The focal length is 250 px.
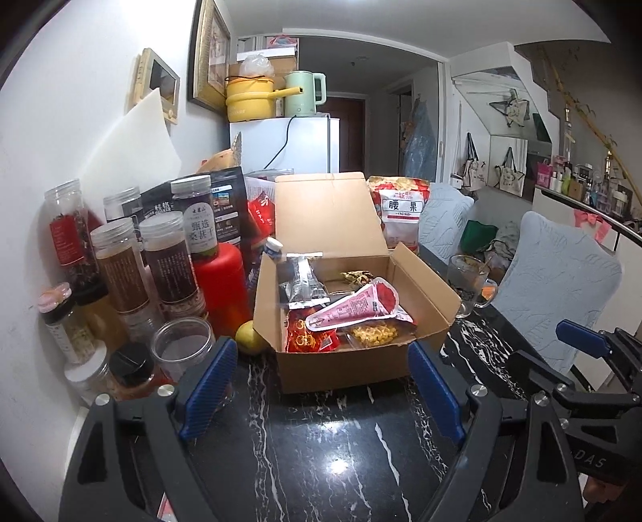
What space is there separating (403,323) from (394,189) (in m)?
0.371

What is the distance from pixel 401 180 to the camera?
0.610 m

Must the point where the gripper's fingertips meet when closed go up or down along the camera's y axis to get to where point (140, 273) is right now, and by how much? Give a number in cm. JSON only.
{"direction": "up", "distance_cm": 3.3}

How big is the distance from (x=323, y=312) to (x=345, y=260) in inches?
5.51

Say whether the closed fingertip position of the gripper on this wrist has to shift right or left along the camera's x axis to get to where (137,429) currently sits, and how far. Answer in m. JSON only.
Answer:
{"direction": "left", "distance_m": 0.065}

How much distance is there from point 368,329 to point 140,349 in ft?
1.094

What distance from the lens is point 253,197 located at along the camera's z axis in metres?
0.658

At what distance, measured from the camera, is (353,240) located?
509 mm

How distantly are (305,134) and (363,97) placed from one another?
313.8cm

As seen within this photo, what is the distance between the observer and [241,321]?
39.1 cm

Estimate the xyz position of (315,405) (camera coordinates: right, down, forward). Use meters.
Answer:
(-0.006, 0.178, 0.295)

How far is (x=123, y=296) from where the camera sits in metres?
0.220

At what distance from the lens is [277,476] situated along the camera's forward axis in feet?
0.663

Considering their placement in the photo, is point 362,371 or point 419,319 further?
point 419,319

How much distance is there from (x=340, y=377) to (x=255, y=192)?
21.34 inches

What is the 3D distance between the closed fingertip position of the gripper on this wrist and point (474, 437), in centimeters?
9.4

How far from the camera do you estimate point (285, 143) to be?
1.006 m

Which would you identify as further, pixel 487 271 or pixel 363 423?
pixel 487 271

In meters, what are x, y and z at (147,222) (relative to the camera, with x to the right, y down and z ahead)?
(-0.204, -0.058, 0.235)

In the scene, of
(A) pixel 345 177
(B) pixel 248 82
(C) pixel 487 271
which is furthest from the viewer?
(B) pixel 248 82

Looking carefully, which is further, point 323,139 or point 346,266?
point 323,139

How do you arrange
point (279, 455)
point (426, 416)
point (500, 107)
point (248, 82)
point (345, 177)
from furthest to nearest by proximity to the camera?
point (500, 107) > point (248, 82) > point (345, 177) > point (426, 416) > point (279, 455)

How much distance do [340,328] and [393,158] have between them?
3.311 meters

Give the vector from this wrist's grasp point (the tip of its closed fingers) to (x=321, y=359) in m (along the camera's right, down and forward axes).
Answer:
(0.002, 0.068, 0.146)

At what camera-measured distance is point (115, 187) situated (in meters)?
0.293

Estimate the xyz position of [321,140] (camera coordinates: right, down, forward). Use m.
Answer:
(0.007, -0.611, 1.031)

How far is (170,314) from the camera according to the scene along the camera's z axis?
0.276 meters
